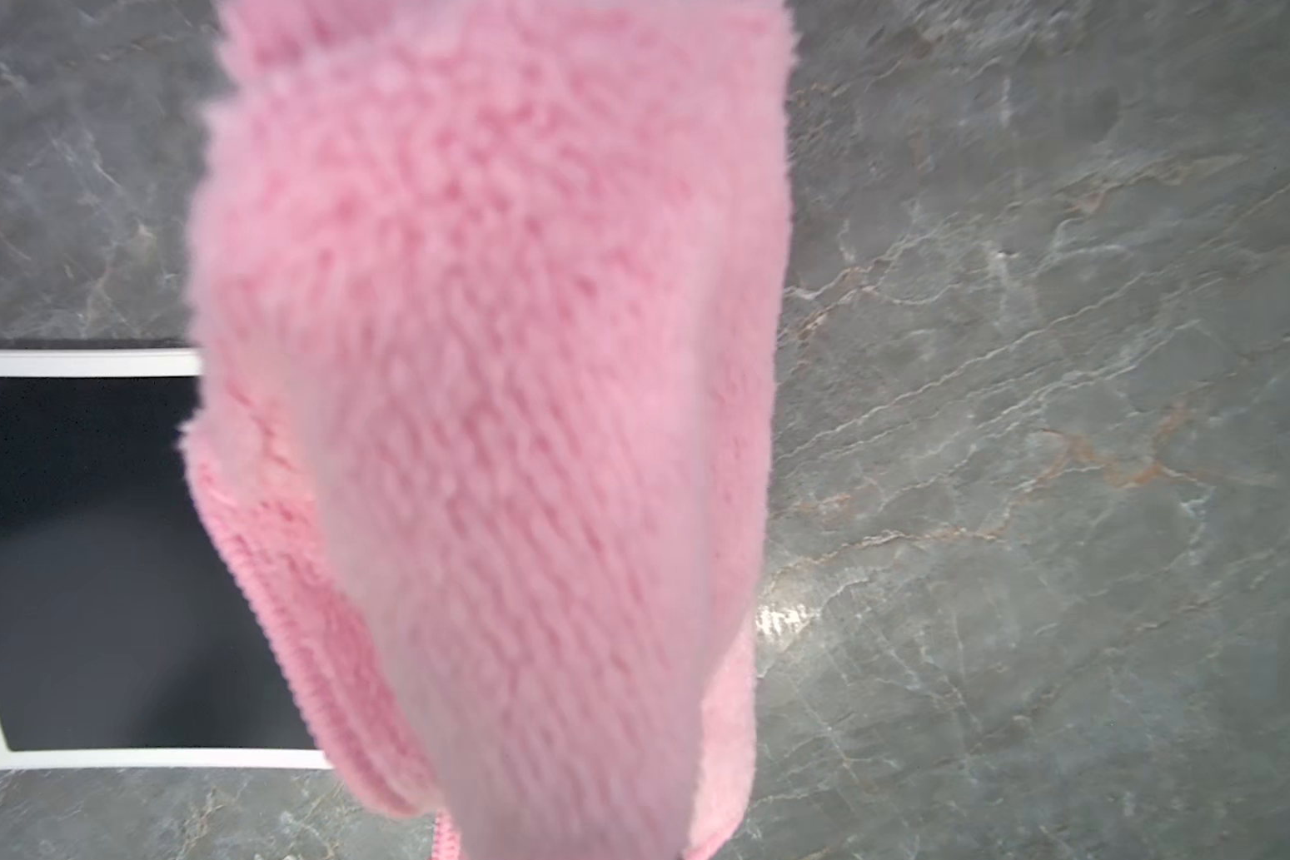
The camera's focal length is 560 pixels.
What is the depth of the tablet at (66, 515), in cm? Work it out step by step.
Physical size ≈ 15.3 cm
Edges: (15, 350), (145, 765)
Size in pixels = √((145 - 15)² + (765 - 350)²) = 435 px
Distance from the camera = focal length × physical size / size in pixels = 560 × 15.3 / 435 = 19.7 cm
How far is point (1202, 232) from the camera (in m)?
0.17
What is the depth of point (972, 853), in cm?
21.5
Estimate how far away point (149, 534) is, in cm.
20.4
